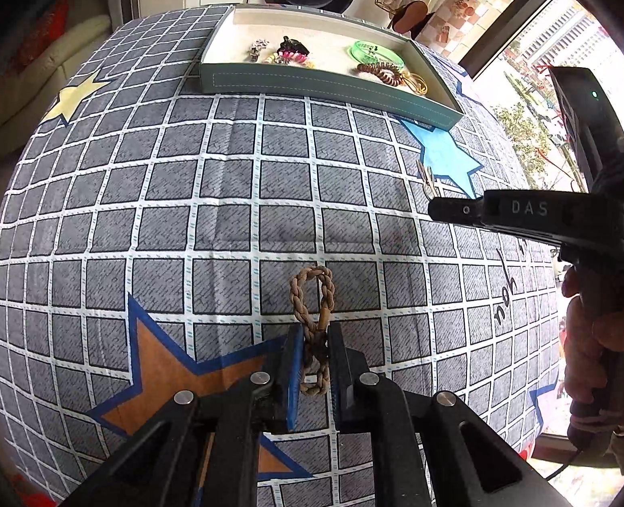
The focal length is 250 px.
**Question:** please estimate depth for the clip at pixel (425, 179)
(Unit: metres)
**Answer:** 0.232 metres

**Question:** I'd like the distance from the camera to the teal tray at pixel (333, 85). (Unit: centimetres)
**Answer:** 20.9 centimetres

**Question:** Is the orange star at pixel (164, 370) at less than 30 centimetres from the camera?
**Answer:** yep

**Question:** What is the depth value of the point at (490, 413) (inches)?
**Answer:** 7.1 inches

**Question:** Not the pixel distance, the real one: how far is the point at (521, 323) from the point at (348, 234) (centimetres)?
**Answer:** 26.0 centimetres

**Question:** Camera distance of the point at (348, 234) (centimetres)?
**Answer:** 19.0 centimetres

